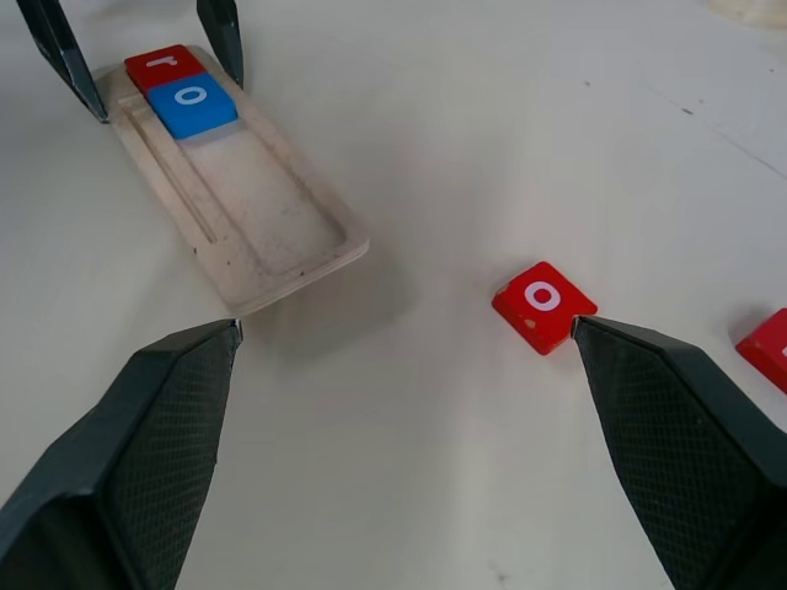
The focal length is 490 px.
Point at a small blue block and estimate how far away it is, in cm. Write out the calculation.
Position in the image: (192, 105)
Edges: (159, 116), (225, 93)
Span in pixels = √((225 − 159)² + (116 − 93)²) = 70 px
True span ≈ 3.5 cm
Depth = focal length × true span ÷ span in pixels = 490 × 3.5 ÷ 70 = 24.5 cm
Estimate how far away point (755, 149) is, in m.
0.282
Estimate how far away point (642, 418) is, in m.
0.077
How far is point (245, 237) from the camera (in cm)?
21.2
